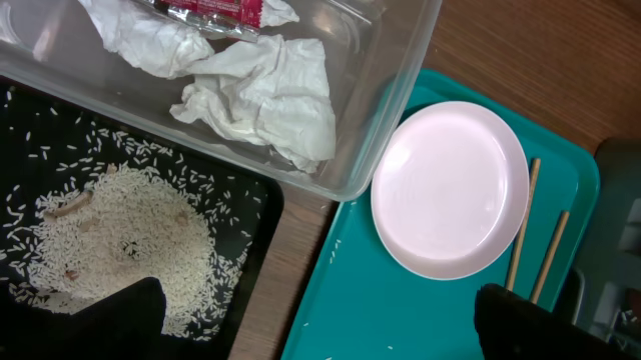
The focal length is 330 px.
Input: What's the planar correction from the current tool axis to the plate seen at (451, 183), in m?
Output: Move the gripper 0.142m to the right and 0.086m down.
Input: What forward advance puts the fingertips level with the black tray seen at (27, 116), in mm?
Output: I'd say 186mm.
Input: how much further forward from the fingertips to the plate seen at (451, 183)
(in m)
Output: 0.247m in the pointing direction.
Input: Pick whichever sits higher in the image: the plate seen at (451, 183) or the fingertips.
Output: The plate seen at (451, 183) is higher in the image.
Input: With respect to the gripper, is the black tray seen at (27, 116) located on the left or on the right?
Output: Hmm, left.
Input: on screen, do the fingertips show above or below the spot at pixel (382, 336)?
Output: In the image, the fingertips are above the spot at pixel (382, 336).
